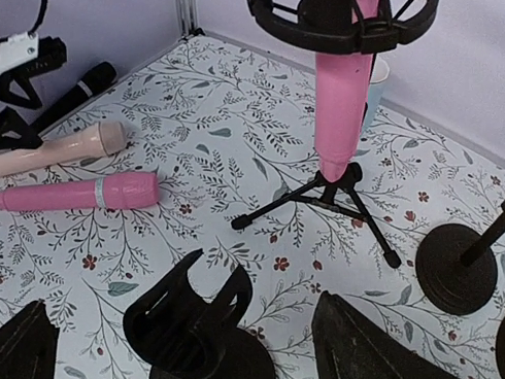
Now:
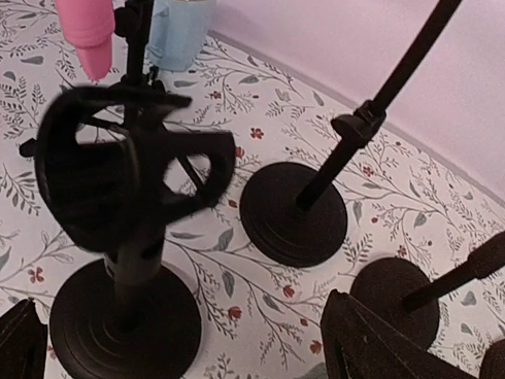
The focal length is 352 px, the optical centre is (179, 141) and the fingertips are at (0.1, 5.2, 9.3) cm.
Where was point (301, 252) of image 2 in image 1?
[462, 302]
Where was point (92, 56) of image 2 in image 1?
[337, 169]
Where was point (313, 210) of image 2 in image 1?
[473, 266]
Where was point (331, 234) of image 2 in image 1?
[485, 285]
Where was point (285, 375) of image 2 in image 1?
out of view
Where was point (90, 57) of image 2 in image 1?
[335, 169]
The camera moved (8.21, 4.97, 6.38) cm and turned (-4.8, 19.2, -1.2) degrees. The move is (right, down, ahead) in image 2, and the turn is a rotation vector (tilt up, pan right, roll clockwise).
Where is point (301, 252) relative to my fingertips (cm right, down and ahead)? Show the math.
In image 1: (462, 302)
Lens distortion: too large to triangulate
Estimated depth ≈ 28.5 cm
Right of the camera ≈ 10.7 cm
Down from the camera ≈ 9.8 cm
From the fingertips = (right, down, depth) - fingertips = (10.7, 9.8, 28.5) - (0.1, 5.2, 9.3) = (10.6, 4.6, 19.2) cm
Between the fingers? no
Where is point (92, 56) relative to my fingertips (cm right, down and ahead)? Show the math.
In image 1: (337, 169)
Lens distortion: too large to triangulate
Estimated depth ≈ 20.0 cm
Right of the camera ≈ -5.2 cm
Down from the camera ≈ -5.0 cm
From the fingertips = (right, down, depth) - fingertips = (-5.2, -5.0, 20.0) - (0.1, 5.2, 9.3) = (-5.3, -10.2, 10.7) cm
Between the fingers? no
